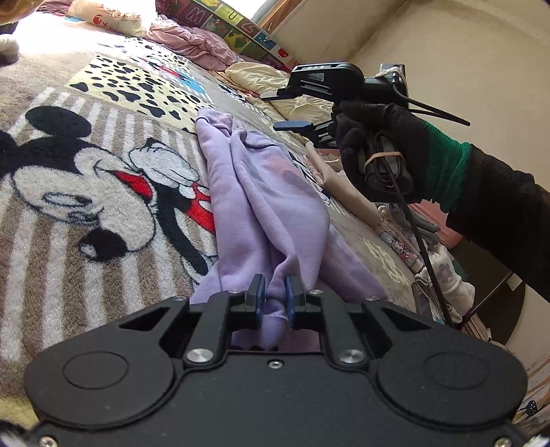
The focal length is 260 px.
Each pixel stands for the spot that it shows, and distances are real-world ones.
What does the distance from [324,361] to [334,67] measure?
276 mm

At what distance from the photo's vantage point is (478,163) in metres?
0.174

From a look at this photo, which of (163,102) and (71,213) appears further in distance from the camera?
(163,102)

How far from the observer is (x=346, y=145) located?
23.5 centimetres

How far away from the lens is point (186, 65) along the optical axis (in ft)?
2.678

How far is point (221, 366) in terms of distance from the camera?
0.183ft

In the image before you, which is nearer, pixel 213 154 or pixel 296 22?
pixel 213 154

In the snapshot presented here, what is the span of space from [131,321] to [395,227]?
29.85 inches

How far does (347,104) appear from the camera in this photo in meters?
0.243

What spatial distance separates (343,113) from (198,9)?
61.60 inches

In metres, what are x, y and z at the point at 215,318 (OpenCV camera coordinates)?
(-0.020, 0.032, 0.079)

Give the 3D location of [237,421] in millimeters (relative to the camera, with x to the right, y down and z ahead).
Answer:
(-8, 40, 39)

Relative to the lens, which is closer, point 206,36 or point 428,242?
point 428,242

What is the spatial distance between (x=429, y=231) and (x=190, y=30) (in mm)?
1493

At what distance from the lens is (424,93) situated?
4.462 feet

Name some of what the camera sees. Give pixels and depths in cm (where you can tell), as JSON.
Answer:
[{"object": "lilac sweatshirt", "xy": [268, 203]}, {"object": "cartoon-print bed blanket", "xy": [86, 179], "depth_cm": 14.7}]

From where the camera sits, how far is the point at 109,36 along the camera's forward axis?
19.74 inches

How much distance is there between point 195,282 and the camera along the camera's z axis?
16.1 cm
